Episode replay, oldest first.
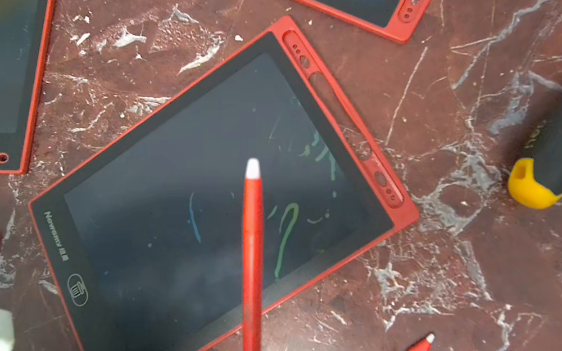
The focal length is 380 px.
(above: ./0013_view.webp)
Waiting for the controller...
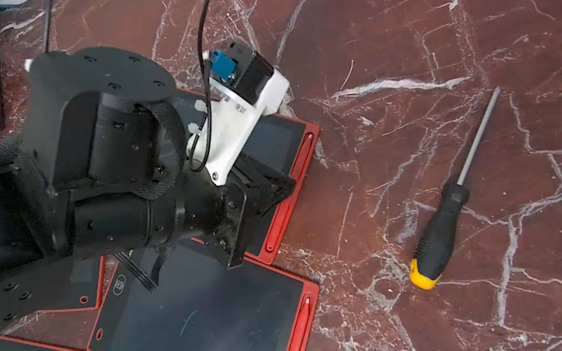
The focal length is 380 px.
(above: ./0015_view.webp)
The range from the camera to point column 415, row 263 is 33.1 cm.
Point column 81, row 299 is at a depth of 41.8 cm.
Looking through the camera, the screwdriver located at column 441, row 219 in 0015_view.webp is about 33.3 cm away.
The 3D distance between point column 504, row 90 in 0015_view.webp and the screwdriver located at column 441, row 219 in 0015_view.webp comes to 13.5 cm.
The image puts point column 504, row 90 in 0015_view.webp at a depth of 37.0 cm.
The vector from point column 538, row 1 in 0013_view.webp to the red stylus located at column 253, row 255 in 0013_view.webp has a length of 23.8 cm.
